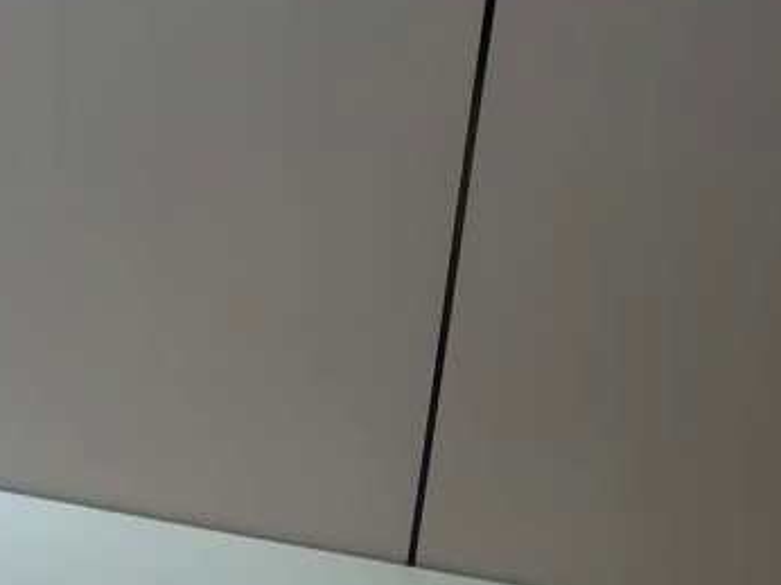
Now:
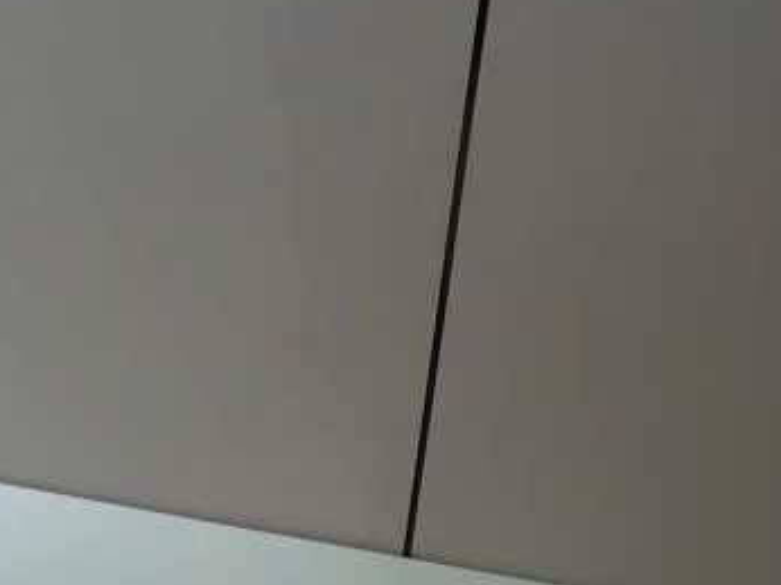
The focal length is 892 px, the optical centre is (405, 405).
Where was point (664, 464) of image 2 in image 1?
[668, 471]
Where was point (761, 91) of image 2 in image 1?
[766, 98]
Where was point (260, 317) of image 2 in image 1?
[263, 324]
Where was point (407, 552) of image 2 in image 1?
[411, 561]
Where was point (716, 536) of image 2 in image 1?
[720, 543]
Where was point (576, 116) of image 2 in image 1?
[581, 123]
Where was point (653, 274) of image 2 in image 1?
[657, 281]
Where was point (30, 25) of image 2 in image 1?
[32, 33]
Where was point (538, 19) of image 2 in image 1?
[542, 26]
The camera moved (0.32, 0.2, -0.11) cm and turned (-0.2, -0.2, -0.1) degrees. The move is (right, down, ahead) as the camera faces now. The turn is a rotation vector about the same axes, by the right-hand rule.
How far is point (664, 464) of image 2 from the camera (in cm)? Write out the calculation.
In image 1: (668, 471)
Lens distortion: small
With the camera's turn undone = (668, 471) rotated by (0.2, 0.2, 0.1) degrees = (671, 468)
Parallax in x = 671 - 664 = 7 px, too small to triangulate
Depth by eye ≈ 43.8 cm
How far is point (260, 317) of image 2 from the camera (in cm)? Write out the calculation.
In image 1: (263, 324)
Lens distortion: small
With the camera's turn undone = (263, 324) rotated by (0.2, 0.2, 0.1) degrees = (266, 321)
Parallax in x = 266 - 260 = 6 px, too small to triangulate
Depth by eye ≈ 43.9 cm
